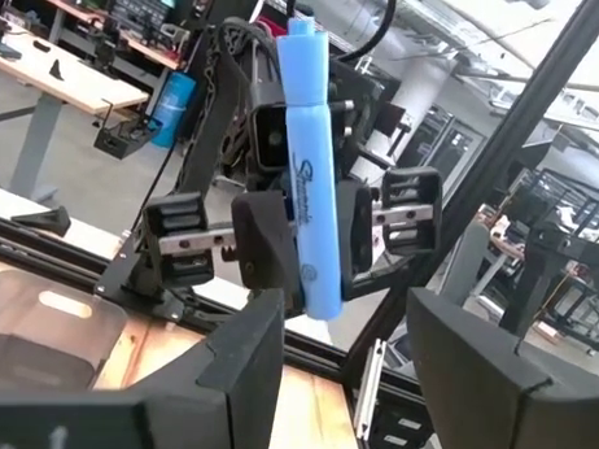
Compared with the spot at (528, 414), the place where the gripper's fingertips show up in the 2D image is higher.
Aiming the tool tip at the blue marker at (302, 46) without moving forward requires 1.3 centimetres to the left and 6.8 centimetres up.
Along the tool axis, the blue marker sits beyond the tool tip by 6.4 centimetres.
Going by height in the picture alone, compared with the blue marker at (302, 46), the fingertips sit lower.
